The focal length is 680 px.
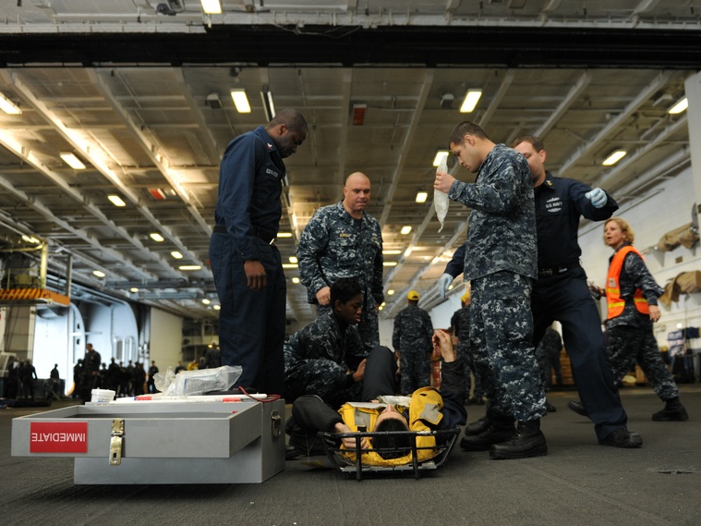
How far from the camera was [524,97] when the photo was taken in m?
13.2

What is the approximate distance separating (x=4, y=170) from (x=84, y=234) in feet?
21.9

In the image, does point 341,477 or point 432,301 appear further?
point 432,301

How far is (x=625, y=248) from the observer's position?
212 inches

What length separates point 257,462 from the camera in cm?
247

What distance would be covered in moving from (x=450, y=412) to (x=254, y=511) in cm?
116

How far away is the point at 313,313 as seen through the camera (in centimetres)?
4581

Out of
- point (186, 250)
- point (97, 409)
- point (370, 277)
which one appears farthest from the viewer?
point (186, 250)

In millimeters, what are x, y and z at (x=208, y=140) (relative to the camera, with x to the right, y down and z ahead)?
(-3072, -2641, 14745)

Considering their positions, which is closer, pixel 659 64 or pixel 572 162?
pixel 659 64

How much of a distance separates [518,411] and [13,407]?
17064mm

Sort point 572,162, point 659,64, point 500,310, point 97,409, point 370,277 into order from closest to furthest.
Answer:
point 97,409, point 500,310, point 370,277, point 659,64, point 572,162

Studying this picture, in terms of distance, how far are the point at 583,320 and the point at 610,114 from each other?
482 inches

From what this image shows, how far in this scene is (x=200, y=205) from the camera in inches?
798

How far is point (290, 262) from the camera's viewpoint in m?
28.8

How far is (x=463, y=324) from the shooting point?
9376 millimetres

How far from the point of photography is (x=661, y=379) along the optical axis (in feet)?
16.9

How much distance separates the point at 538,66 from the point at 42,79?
855 centimetres

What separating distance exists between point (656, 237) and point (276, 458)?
61.2 feet

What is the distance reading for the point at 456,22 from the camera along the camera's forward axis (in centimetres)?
1045

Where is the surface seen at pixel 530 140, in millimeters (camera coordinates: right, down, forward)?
(1034, -700, 3835)

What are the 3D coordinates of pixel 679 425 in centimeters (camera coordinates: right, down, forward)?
(219, 108, 445)

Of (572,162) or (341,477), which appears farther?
(572,162)
